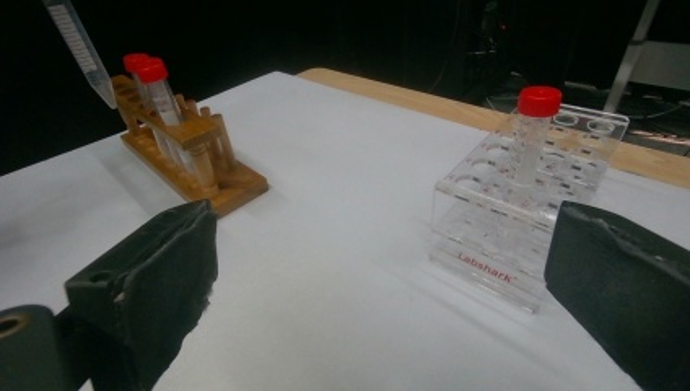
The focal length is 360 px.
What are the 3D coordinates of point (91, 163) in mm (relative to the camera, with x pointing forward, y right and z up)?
(437, -314, 39)

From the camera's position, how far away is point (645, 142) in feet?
4.667

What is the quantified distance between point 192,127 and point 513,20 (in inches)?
78.76

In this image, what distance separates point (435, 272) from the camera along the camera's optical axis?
260mm

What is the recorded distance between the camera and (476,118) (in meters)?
0.484

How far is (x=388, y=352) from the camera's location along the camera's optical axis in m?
0.217

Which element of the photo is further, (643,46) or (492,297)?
(643,46)

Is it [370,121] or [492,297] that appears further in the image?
[370,121]

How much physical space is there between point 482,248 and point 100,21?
106.7cm

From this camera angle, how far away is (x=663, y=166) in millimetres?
364

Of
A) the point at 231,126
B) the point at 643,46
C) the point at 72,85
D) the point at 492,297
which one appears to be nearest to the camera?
the point at 492,297

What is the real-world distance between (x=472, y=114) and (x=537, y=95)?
0.314 m

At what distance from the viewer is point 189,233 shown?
0.072 metres

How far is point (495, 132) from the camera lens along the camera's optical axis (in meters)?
0.274

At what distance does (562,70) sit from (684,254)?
5.455ft

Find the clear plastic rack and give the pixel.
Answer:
(521, 227)

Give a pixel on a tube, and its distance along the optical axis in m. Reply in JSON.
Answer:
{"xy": [77, 49], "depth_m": 0.283}

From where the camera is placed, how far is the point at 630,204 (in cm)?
29.8

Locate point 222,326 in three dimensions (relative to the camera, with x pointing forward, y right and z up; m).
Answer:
(0.241, -0.084, -0.090)
